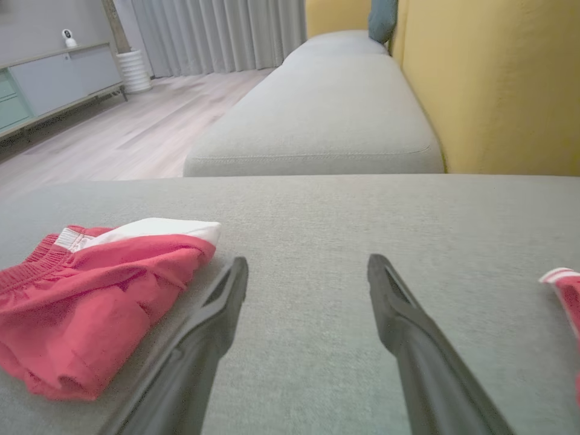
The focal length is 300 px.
### Find the distance between the point at (x=21, y=178) and the camera. In centimetres, please. Round it. Just the number.
164

### does the camera sit more than 11 centimetres from the point at (x=228, y=406)
Yes.

### What's the distance from my viewpoint to the point at (x=482, y=201) (centimetres)? Round it. Just the number.
32

### What's the z-distance of the point at (x=363, y=373) from the camera (centimetres)? Round it. Just the number.
18

